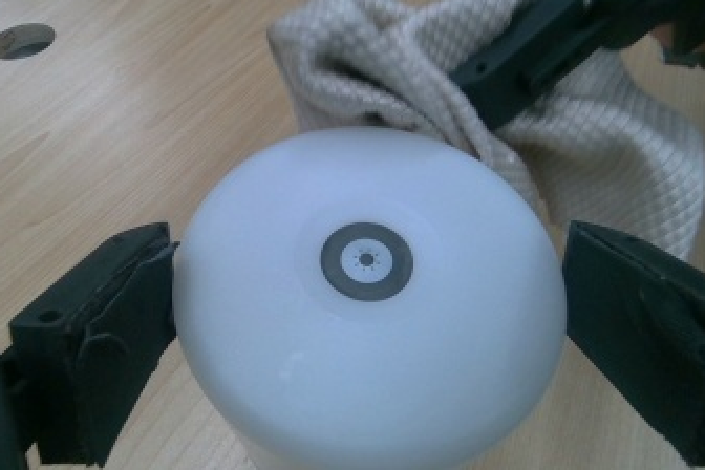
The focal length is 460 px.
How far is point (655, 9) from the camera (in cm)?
11.0
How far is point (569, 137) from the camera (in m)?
0.127
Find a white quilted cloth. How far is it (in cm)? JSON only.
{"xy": [599, 156], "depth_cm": 12.7}
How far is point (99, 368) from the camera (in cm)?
6.7
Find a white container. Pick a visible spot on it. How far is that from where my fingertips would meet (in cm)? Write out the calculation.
Where the fingertips would meet: at (356, 248), depth ≈ 11.4 cm
White container: at (370, 334), depth ≈ 7.5 cm
Ahead = object depth - fingertip depth = 7.5 - 11.4 = -3.9 cm
Right of the fingertips ≈ -0.1 cm
Down from the fingertips ≈ 1.2 cm
Distance = √(ahead² + right² + down²) = √((-3.9)² + (-0.1)² + 1.2²) = 4.1 cm
